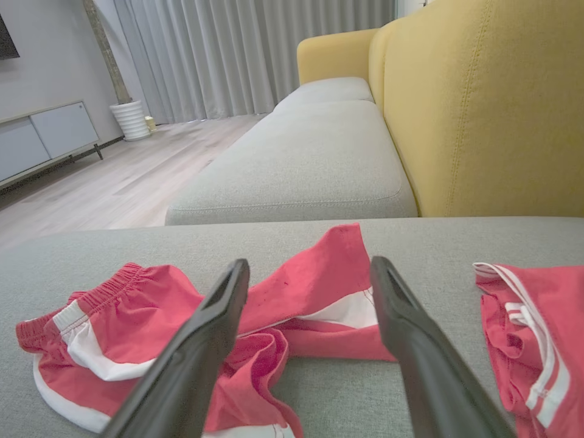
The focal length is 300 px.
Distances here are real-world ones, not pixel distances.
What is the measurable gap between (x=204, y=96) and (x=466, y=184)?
3923 millimetres

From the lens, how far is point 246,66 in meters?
3.622

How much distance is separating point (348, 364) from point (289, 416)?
0.215 feet

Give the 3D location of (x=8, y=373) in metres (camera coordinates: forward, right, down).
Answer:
(0.271, -0.268, 0.145)

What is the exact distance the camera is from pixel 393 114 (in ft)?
3.435

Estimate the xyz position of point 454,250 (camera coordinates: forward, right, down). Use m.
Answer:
(0.335, 0.187, 0.036)

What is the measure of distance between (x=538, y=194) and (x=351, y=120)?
712 millimetres

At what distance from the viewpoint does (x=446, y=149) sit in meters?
0.499

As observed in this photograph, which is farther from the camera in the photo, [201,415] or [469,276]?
[469,276]

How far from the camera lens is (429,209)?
0.584m

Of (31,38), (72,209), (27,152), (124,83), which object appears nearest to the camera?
(72,209)

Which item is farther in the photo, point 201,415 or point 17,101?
point 17,101

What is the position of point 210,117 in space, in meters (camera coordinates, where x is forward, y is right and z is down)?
(3.979, -1.031, -1.284)

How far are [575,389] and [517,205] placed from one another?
399mm

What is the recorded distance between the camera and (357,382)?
20.9 centimetres

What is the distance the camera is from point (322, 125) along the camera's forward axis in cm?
101.0

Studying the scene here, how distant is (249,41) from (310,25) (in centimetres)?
69.3

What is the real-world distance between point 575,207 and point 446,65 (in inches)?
12.31

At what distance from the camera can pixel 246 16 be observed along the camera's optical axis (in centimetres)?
338.4

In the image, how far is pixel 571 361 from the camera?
17.2 centimetres

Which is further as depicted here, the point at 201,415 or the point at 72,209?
the point at 72,209

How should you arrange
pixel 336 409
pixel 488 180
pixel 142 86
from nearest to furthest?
1. pixel 336 409
2. pixel 488 180
3. pixel 142 86

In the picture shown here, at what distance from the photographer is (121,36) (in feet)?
11.904
